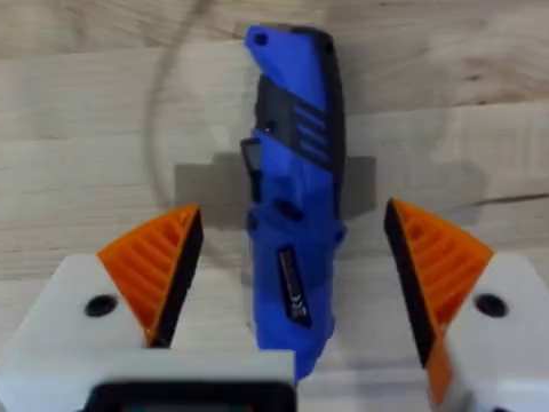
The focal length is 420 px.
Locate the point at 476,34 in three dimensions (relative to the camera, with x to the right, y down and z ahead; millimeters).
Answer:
(110, -94, 225)

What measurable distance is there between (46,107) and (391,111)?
0.651 ft

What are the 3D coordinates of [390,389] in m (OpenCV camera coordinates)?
(0.084, 0.133, 0.304)

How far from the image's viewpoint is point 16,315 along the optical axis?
11.32 inches

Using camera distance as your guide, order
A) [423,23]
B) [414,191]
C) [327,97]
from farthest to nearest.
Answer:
[414,191], [423,23], [327,97]

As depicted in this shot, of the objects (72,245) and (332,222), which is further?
(72,245)

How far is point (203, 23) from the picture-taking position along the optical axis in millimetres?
226

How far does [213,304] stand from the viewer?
0.926 ft

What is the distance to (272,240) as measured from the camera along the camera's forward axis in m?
0.22

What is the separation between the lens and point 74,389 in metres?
0.11

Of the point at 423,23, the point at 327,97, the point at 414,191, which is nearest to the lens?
the point at 327,97

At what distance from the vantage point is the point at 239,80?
235 millimetres

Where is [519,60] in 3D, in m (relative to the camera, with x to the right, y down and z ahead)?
(0.136, -0.081, 0.229)

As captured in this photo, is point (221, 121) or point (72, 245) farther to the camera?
point (72, 245)

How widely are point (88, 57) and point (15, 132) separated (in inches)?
2.50

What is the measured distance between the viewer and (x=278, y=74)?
7.89 inches

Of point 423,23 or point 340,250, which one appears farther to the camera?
point 340,250

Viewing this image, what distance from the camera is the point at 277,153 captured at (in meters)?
0.21

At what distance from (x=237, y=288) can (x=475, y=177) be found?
16.5 centimetres

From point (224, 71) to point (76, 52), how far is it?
3.25 inches

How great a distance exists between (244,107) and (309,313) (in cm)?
12.2

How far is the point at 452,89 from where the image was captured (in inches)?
9.23

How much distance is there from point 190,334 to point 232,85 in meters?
0.17
